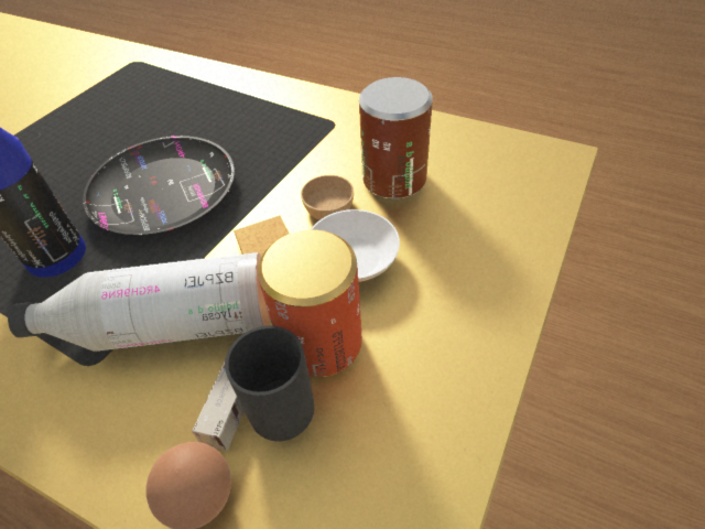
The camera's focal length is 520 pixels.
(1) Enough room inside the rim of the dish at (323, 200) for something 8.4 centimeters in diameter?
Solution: no
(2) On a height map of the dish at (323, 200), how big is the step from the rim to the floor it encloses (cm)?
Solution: 1.6 centimeters
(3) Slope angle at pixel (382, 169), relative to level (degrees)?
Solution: 90 deg
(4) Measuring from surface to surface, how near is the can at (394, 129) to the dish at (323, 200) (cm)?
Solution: 1.9 centimeters
